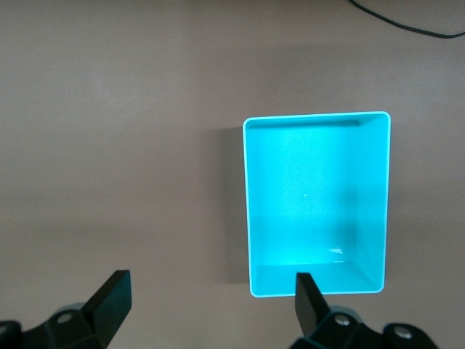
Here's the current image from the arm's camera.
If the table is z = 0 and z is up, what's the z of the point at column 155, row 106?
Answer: 0 mm
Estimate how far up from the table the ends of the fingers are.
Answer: 418 mm
